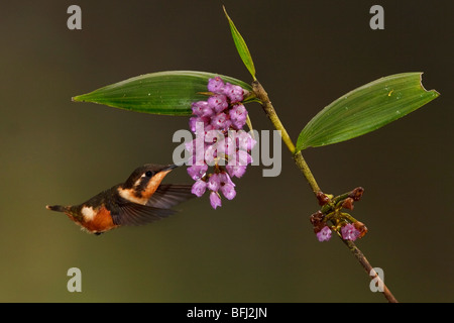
[request] The pink flower cluster at (219, 141) width? Roughly is fine. Tell me briefly.
[reply] Around 30 mm across.
[request] How far does the camera sit from the plant stem at (311, 177)? Roughly is fine. Tell me briefly.
[reply] Approximately 374 mm.
[request] How wide do my fingers need to spread to hold the green leaf at (157, 93)? Roughly is fine. Tell me briefly.
[reply] roughly 19 mm
[request] Could you estimate how far the pink flower cluster at (219, 141) is from the camera? Roughly is fine. Tell me briefly.
[reply] About 352 mm.
